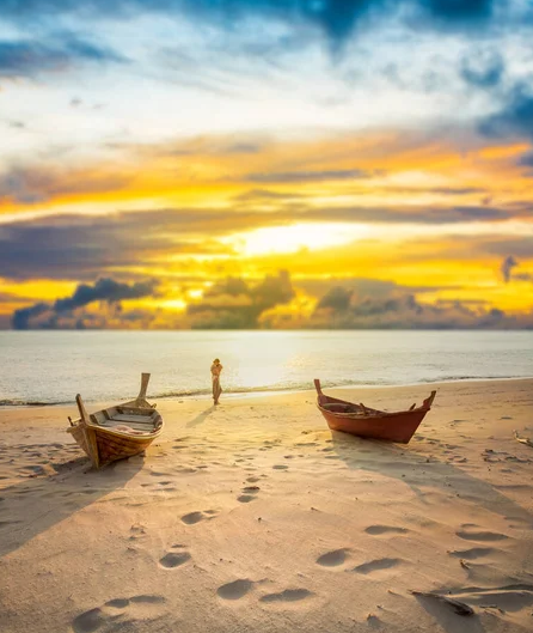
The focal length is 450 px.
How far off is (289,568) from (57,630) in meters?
2.57

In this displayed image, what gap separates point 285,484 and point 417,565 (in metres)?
3.34

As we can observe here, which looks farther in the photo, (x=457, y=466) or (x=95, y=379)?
(x=95, y=379)

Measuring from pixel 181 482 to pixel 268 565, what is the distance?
141 inches

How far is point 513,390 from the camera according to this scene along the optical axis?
27.1 metres

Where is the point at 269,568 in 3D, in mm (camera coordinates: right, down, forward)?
(34, 3060, 5424)

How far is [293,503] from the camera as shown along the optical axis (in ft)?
24.5

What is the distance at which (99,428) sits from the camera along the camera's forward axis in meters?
9.46

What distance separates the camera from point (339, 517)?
6845mm

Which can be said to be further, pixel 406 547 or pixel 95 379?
pixel 95 379

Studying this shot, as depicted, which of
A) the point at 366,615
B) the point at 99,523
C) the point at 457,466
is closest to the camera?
the point at 366,615

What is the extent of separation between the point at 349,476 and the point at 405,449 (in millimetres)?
3049

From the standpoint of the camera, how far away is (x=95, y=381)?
4197 cm

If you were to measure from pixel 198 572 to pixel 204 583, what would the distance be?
0.83 feet

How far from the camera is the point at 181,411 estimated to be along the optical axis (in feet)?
67.8

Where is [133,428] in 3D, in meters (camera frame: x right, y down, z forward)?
(-3.55, 3.02, 11.91)

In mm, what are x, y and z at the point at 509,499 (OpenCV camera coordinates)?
(4060, 3076, 7635)

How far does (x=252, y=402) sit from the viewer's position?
23.5 m

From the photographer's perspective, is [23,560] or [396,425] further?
[396,425]

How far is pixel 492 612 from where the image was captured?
4587 millimetres

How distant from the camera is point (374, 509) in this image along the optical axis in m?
7.18

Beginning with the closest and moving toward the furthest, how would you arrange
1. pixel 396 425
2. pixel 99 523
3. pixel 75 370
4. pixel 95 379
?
pixel 99 523, pixel 396 425, pixel 95 379, pixel 75 370

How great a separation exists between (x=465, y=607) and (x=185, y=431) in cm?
1141
